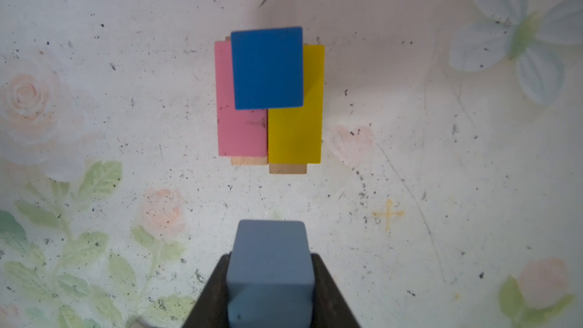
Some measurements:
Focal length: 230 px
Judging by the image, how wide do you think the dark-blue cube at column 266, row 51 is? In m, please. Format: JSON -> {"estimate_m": 0.028}
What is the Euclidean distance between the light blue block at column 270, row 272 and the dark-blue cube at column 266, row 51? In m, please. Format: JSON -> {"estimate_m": 0.077}
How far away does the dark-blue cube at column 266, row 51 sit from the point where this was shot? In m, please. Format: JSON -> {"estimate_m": 0.090}
